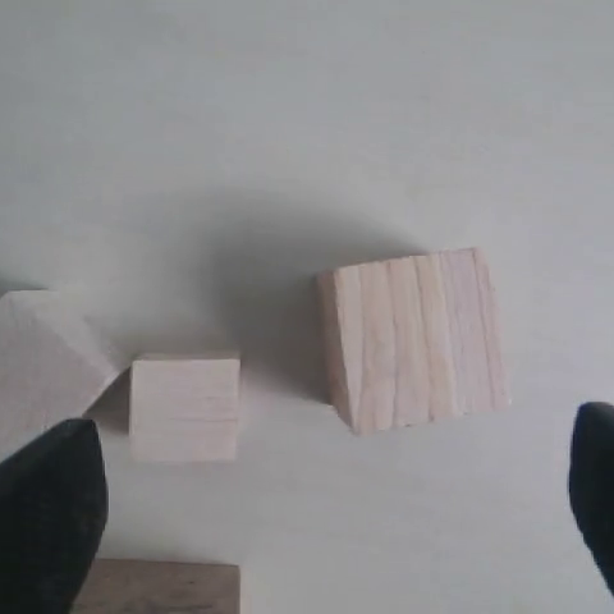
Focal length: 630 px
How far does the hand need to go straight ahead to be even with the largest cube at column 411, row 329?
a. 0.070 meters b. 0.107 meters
b. 0.107 meters
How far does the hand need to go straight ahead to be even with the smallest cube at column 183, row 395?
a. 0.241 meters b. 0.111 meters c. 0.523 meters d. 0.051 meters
b. 0.111 meters
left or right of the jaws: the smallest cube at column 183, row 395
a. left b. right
a. left
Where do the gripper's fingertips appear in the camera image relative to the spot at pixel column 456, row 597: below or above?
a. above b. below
a. above
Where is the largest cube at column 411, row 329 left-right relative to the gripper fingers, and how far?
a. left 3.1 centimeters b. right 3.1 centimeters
b. right 3.1 centimeters
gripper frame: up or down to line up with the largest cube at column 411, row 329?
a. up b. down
b. down
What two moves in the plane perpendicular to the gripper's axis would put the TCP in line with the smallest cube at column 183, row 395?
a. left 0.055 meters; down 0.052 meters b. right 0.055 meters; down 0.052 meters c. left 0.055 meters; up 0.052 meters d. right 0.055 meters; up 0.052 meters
a. left 0.055 meters; down 0.052 meters
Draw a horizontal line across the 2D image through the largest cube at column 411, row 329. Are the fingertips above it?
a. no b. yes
a. no
